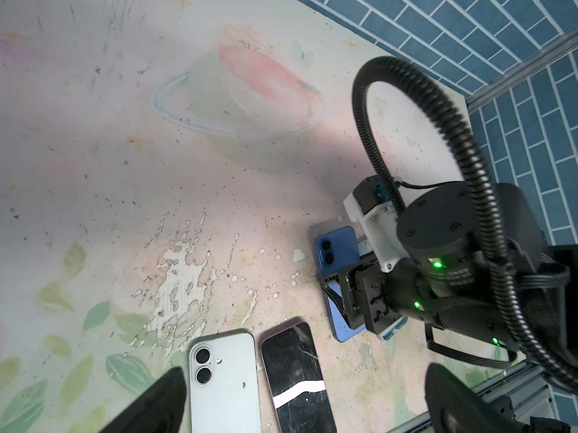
Compared with the jaws, the phone @ x=290, y=358 is off to the left.
For the fingertips to be even with the phone @ x=290, y=358, the arm must advance fifteen centimetres.
